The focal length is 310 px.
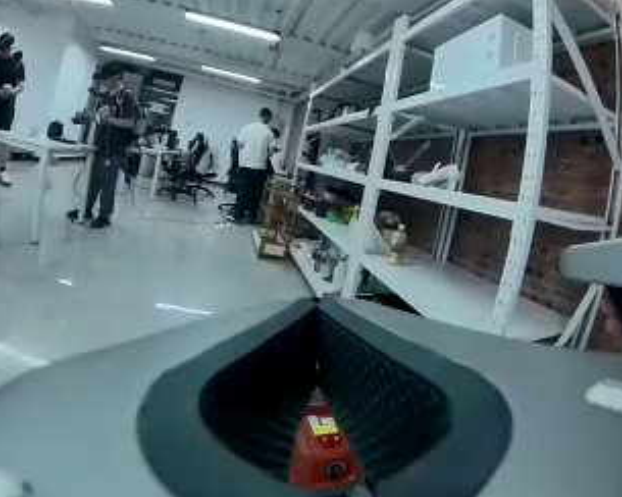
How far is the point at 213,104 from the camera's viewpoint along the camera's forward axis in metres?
4.637

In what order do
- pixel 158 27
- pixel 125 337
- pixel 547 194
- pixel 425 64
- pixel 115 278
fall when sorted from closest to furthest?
pixel 547 194
pixel 125 337
pixel 425 64
pixel 115 278
pixel 158 27

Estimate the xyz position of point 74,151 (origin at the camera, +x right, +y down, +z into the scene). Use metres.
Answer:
(-1.961, -0.673, 2.090)

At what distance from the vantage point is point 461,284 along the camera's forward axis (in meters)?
1.455

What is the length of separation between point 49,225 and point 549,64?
3.442 metres

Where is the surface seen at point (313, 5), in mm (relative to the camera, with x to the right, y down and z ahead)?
(16, -2828, 2850)

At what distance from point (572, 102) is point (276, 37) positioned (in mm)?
3424

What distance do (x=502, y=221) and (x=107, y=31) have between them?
243.72 inches

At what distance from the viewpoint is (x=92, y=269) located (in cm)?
193.0

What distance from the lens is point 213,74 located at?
4539mm

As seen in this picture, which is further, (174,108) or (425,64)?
(174,108)

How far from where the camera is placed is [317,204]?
2.741 metres

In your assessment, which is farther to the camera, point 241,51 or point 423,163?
point 241,51

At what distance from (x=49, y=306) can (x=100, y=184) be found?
1612 mm

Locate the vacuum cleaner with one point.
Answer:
[321,445]

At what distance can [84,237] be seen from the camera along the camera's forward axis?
2.367 metres

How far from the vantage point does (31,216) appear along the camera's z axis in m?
2.268

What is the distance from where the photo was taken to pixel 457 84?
991 millimetres
